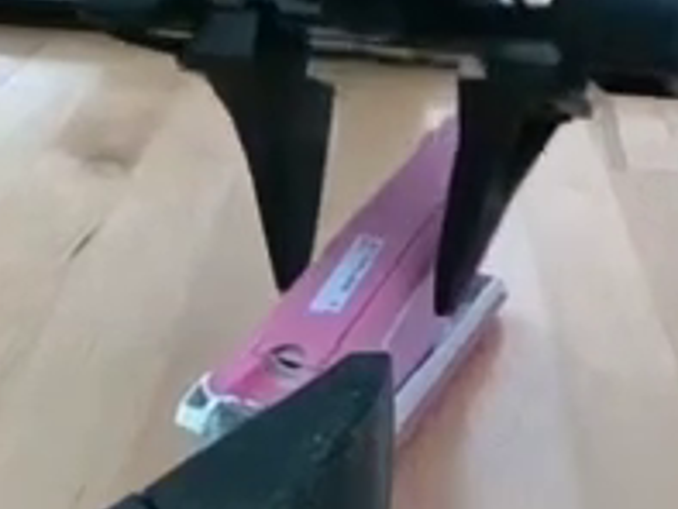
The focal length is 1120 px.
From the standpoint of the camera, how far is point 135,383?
15.72 inches

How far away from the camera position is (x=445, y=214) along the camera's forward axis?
1.123 ft

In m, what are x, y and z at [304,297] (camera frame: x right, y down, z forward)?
(-0.008, 0.012, 0.334)

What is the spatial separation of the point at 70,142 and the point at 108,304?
0.532 feet

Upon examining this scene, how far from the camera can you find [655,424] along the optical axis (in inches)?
14.97

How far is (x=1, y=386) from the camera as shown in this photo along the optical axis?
0.397 meters

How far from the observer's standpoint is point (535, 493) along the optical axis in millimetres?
349

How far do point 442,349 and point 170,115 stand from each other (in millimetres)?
304

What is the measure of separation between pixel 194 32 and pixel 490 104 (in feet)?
0.320

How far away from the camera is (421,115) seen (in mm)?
641

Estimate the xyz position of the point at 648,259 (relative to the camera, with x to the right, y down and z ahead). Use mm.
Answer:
(141, 2, 491)

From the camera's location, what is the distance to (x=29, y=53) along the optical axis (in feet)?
2.303

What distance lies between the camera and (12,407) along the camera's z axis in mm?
387

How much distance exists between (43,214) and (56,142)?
0.265ft

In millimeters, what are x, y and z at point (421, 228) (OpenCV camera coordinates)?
(28, -9, 364)

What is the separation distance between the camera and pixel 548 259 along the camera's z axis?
0.490 metres

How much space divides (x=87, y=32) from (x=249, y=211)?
27.7cm
